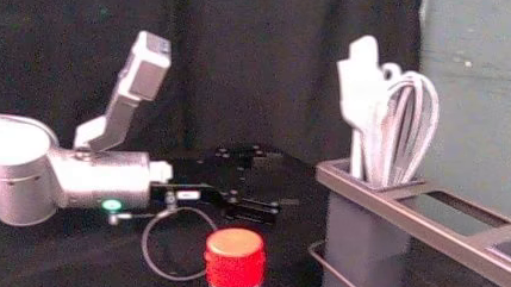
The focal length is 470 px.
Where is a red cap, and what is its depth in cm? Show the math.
Location: (234, 255)
Endpoints: (206, 260), (263, 260)
Size in the image = 263 - 206 = 57 px
True size ≈ 2.9 cm
Depth = focal length · true size / size in the image = 470 · 2.9 / 57 = 23.9 cm
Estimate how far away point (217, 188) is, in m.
0.468
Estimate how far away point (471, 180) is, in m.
0.917
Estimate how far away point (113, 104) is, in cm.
39.4
